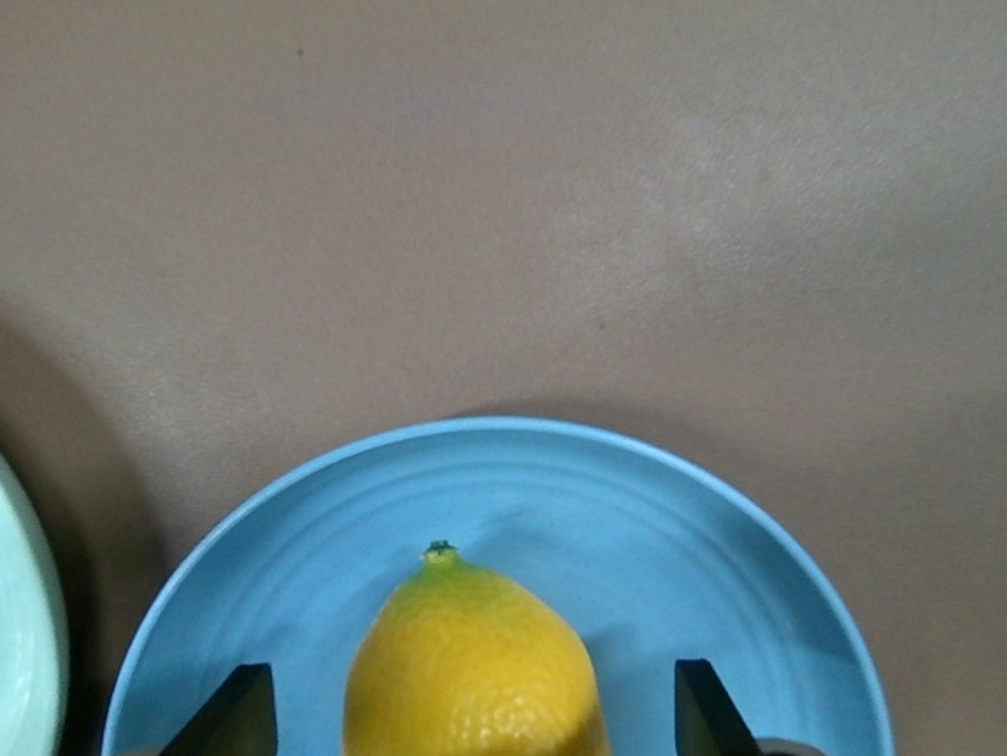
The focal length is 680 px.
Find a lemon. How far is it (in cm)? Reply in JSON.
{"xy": [472, 718], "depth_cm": 12.5}
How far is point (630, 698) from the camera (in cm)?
17.7
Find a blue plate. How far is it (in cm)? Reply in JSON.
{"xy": [660, 562], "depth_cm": 17.3}
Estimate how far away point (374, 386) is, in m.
0.181
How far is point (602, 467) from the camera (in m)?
0.165
